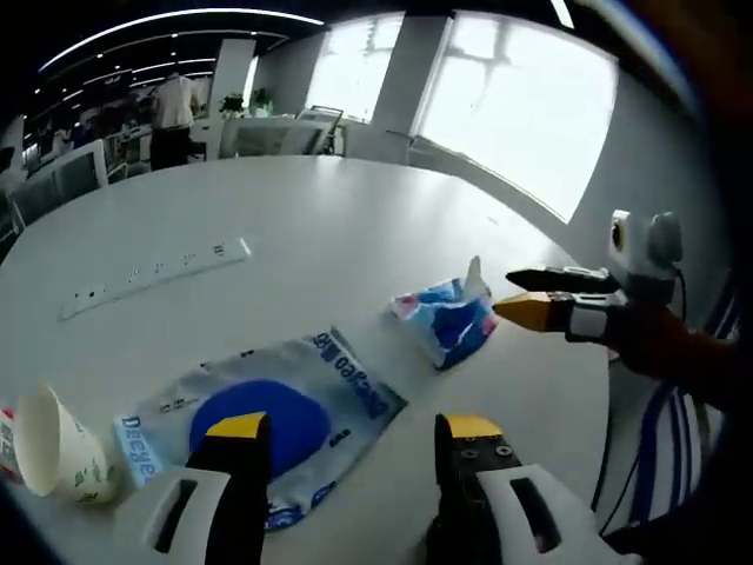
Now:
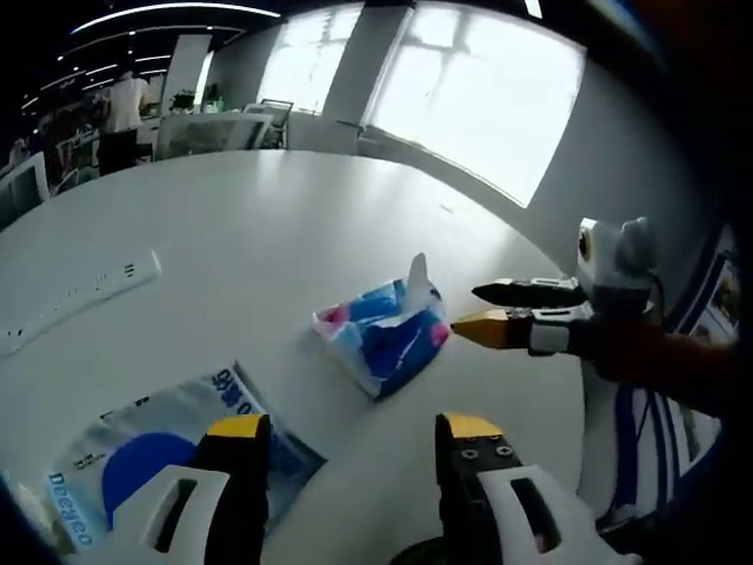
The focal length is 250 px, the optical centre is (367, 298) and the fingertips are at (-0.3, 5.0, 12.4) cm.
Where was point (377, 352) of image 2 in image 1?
[443, 330]
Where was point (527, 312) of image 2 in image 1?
[568, 296]
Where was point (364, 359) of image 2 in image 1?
[434, 333]
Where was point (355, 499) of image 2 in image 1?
[425, 445]
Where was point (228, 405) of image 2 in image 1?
[327, 360]
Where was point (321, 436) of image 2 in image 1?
[402, 388]
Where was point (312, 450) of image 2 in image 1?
[398, 395]
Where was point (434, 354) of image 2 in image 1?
[485, 340]
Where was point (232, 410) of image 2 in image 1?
[329, 364]
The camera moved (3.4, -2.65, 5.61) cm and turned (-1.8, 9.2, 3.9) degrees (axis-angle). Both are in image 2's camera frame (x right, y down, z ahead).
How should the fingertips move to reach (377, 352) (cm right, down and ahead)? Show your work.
In image 1: (443, 330)
Lens distortion: small
Corrected for the turn = (443, 330) rotated by (1.8, -9.2, -3.9) degrees = (402, 317)
Disparity in y = 317 - 352 = -35 px
Pixels from centre = 317 - 298 = 19 px
Depth = (focal length × move down - pixels from centre × move ahead) / disparity = (250 × (-2.65) - 19 × 5.61) / (-35) = (-662.5 - 106.59) / (-35) = -769.09 / (-35) = 22.0 cm
Right of the camera = (x - centre x) × depth / focal length = (377 - 367) × 22.0 / 250 = 0.9 cm
Down from the camera = (y - centre y) × depth / focal length = (352 - 298) × 22.0 / 250 = 4.8 cm
From the fingertips = (right, down, depth) - fingertips = (0.9, 4.8, 22.0) - (-0.3, 5.0, 12.4) = (1.2, -0.2, 9.6) cm
Between the fingers? no
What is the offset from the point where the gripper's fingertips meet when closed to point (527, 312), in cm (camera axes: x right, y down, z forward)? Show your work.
In image 1: (568, 296)
Lens distortion: too large to triangulate
Estimated depth ≈ 16.3 cm
Right of the camera ≈ 12.3 cm
Down from the camera ≈ 1.1 cm
From the fingertips = (right, down, depth) - fingertips = (12.3, 1.1, 16.3) - (-0.3, 5.0, 12.4) = (12.6, -3.9, 3.9) cm
Between the fingers? no
